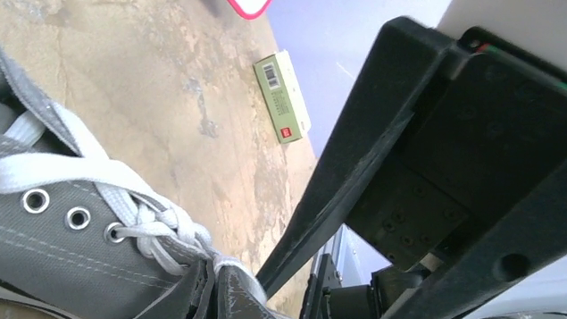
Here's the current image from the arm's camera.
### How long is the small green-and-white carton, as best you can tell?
113 mm

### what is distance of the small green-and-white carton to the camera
499 mm

